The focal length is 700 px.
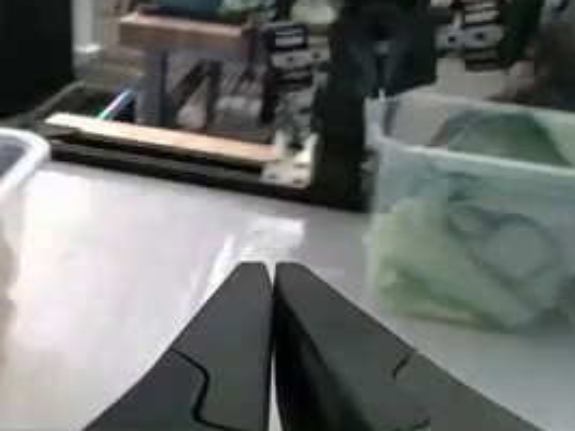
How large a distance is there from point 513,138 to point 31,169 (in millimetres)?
398

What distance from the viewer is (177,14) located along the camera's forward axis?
196.4 centimetres

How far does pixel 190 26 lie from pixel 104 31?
254.2cm

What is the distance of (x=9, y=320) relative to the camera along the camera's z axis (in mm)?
469

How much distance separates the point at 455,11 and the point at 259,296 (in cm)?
47.7

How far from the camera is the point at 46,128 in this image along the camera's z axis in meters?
0.864

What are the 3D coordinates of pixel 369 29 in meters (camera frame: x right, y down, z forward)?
(0.060, -0.139, 0.523)

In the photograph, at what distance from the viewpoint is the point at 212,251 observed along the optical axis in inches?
25.71

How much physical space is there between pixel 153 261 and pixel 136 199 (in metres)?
0.135

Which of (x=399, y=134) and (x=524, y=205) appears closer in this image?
(x=524, y=205)

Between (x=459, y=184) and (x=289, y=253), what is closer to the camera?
(x=459, y=184)

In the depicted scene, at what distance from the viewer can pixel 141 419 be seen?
0.199 feet

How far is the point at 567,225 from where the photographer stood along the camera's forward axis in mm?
564

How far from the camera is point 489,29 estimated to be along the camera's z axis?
523 millimetres

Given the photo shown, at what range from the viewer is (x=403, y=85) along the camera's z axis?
0.519m

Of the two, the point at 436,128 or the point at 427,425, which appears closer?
the point at 427,425

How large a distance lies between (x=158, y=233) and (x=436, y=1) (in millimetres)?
328

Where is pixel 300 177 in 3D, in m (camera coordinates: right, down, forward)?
(0.013, -0.044, 0.803)

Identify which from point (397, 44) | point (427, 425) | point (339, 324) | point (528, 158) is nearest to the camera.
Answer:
point (427, 425)

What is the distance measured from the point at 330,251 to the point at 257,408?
62.5 centimetres

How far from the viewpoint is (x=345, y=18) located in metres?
0.518

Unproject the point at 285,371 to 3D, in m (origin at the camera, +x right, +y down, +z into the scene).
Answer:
(-0.001, 0.020, 0.091)

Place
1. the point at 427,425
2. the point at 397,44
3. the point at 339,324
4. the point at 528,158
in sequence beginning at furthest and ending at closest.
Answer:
the point at 528,158
the point at 397,44
the point at 339,324
the point at 427,425
